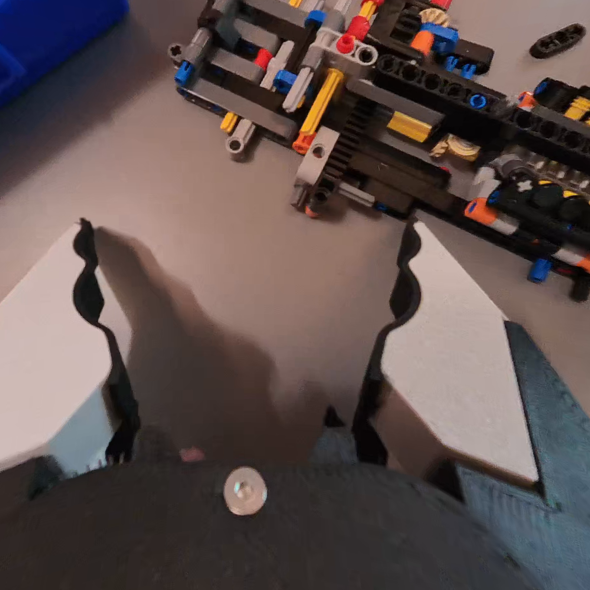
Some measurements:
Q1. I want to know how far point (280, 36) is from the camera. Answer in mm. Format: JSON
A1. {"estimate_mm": 138}

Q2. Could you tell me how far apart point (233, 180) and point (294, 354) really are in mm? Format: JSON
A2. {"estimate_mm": 77}

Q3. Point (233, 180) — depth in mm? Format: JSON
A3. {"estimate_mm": 143}

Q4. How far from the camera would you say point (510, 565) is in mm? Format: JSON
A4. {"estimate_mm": 52}

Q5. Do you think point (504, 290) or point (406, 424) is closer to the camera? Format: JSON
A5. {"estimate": "point (406, 424)"}

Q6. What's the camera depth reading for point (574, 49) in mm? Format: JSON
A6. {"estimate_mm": 162}

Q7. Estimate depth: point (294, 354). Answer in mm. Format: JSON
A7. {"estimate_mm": 144}

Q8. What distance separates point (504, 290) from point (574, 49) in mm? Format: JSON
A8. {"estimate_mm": 116}

